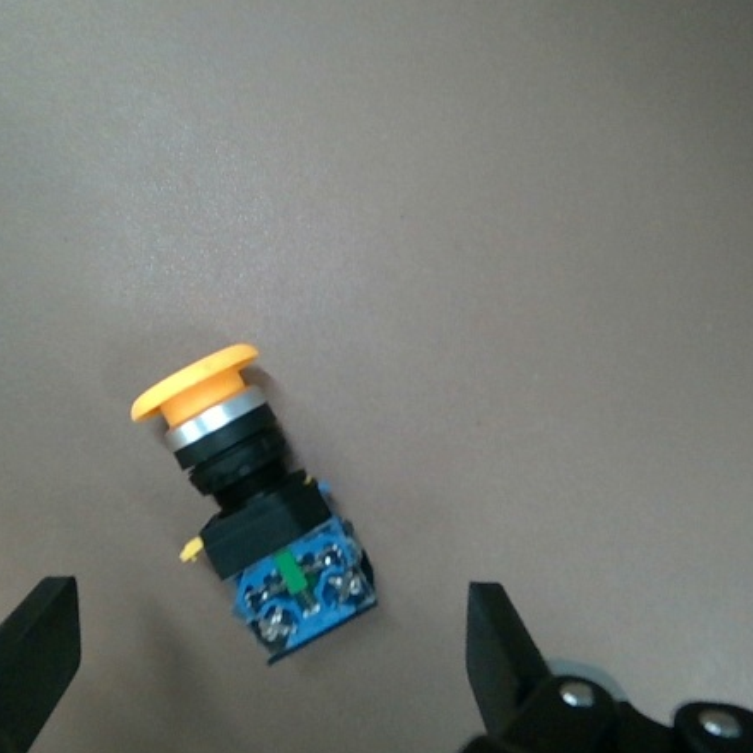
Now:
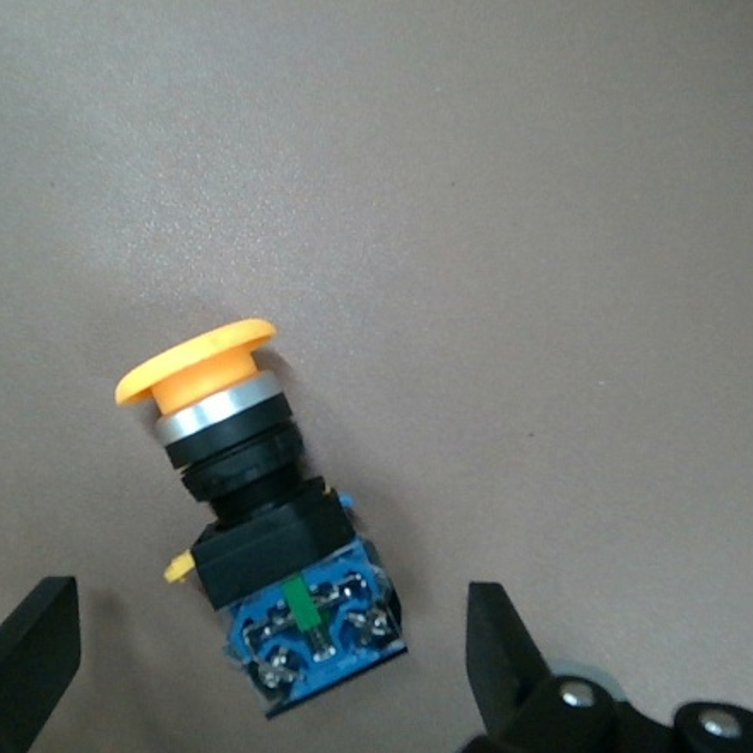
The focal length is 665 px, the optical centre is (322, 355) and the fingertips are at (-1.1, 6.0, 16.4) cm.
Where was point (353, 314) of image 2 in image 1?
[324, 332]
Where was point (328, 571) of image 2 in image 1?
[310, 544]
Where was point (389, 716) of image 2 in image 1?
[371, 662]
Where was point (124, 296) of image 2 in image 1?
[132, 330]
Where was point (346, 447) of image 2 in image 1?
[324, 443]
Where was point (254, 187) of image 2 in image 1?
[234, 230]
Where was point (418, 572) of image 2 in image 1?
[392, 545]
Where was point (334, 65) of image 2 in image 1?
[297, 122]
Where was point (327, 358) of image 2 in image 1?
[305, 370]
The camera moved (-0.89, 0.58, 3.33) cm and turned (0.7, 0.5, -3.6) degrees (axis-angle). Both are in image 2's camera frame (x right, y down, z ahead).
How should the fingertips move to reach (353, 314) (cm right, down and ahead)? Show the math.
Match in image 1: (324, 332)
Lens distortion: small
Without the rotation = (324, 332) rotated by (-0.7, -0.5, 3.6) degrees = (319, 340)
Parallax in x = 319 - 353 = -34 px
Pixels from centre = 319 - 322 = -3 px
Depth = (focal length × move right - pixels from centre × move ahead) / parallax = (665 × (-0.89) - (-3) × 3.33) / (-34) = (-591.85 - (-9.99)) / (-34) = -581.86 / (-34) = 17.1 cm
Right of the camera = (x - centre x) × depth / focal length = (353 - 322) × 17.1 / 665 = 0.8 cm
Down from the camera = (y - centre y) × depth / focal length = (314 - 355) × 17.1 / 665 = -1.1 cm
From the fingertips = (right, down, depth) - fingertips = (0.8, -1.1, 17.1) - (-1.1, 6.0, 16.4) = (1.9, -7.1, 0.7) cm
Between the fingers? no
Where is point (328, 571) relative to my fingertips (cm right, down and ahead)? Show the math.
Match in image 1: (310, 544)
Lens distortion: small
Without the rotation = (310, 544) rotated by (-0.7, -0.5, 3.6) degrees = (292, 552)
Parallax in x = 292 - 328 = -36 px
Pixels from centre = 292 - 322 = -30 px
Depth = (focal length × move right - pixels from centre × move ahead) / parallax = (665 × (-0.89) - (-30) × 3.33) / (-36) = (-591.85 - (-99.9)) / (-36) = -491.95 / (-36) = 13.7 cm
Right of the camera = (x - centre x) × depth / focal length = (328 - 322) × 13.7 / 665 = 0.1 cm
Down from the camera = (y - centre y) × depth / focal length = (571 - 355) × 13.7 / 665 = 4.4 cm
From the fingertips = (right, down, depth) - fingertips = (0.1, 4.4, 13.7) - (-1.1, 6.0, 16.4) = (1.2, -1.6, -2.7) cm
Between the fingers? maybe
